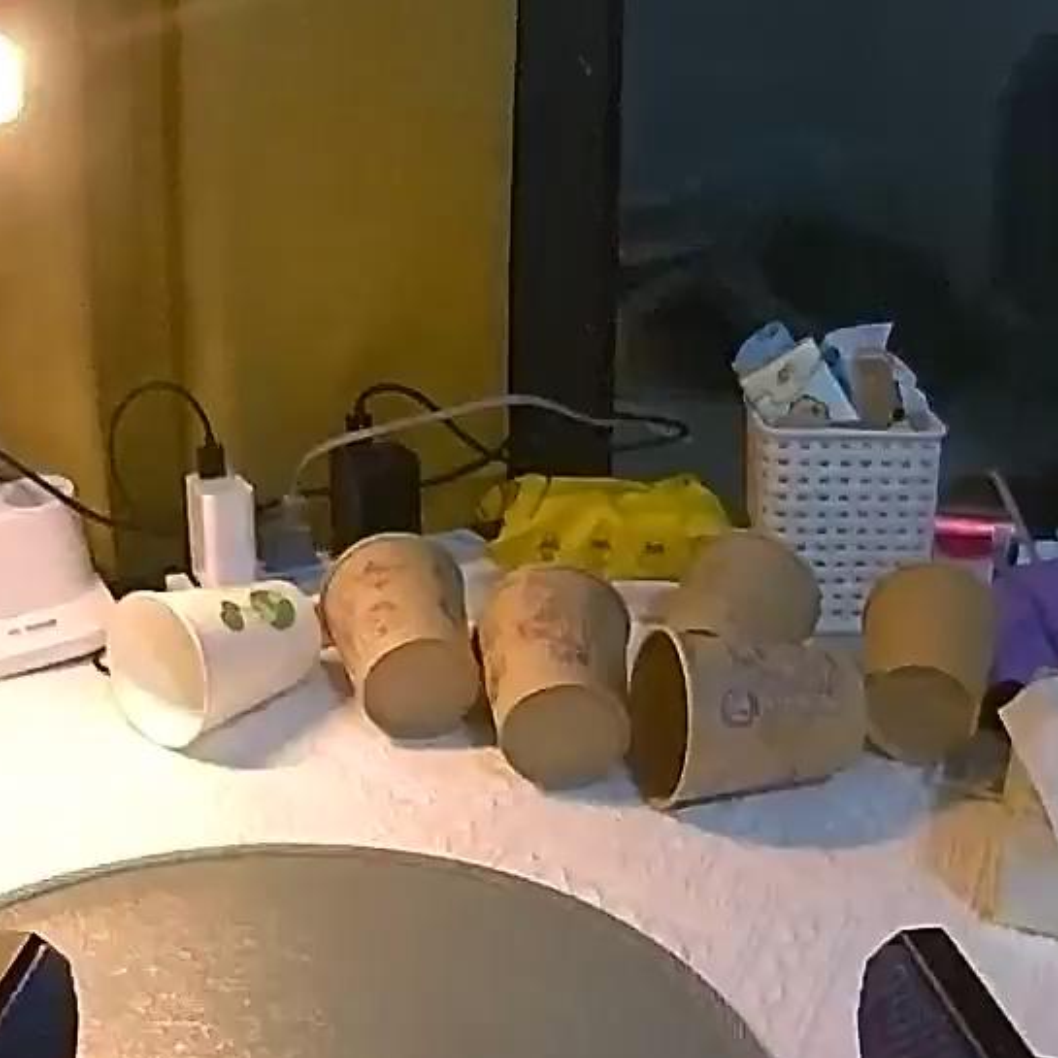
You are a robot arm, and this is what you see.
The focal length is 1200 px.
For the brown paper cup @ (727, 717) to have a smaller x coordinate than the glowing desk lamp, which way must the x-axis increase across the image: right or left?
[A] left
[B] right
A
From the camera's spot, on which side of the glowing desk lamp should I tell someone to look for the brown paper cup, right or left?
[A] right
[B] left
A
